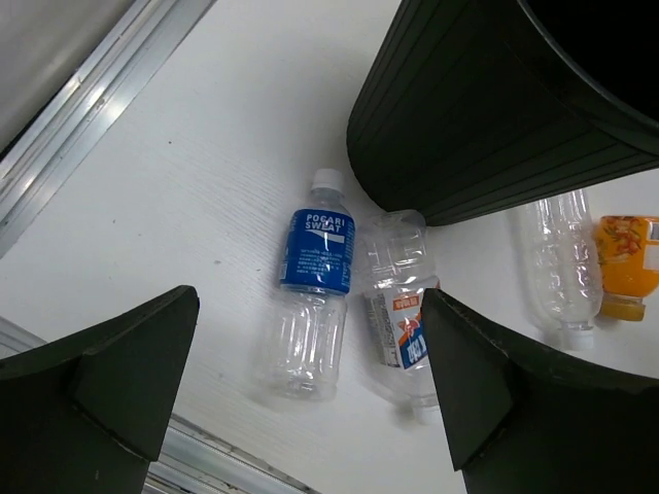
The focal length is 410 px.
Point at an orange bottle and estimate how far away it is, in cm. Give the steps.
Pixel: (628, 239)
Edges: (627, 216), (627, 319)
Size in pixels = 319 - 216 = 103 px
Actual size ≈ 11.6 cm
Distance from the camera = focal length × actual size / size in pixels = 410 × 11.6 / 103 = 46.2 cm
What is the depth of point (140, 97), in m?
0.391
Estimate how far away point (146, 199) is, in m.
0.377
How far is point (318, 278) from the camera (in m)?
0.343
